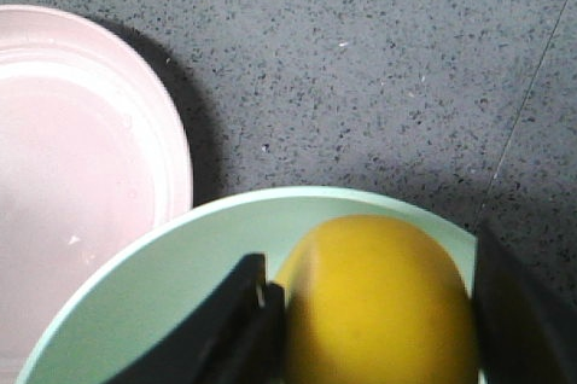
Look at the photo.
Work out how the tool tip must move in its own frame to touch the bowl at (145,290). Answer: 8.1 cm left, 5.7 cm down, 8.1 cm forward
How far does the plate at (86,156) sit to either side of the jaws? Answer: 14.4 cm left
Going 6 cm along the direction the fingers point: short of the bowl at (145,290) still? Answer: yes
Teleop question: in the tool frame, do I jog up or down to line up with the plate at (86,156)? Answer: down
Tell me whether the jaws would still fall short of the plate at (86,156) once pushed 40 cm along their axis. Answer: no
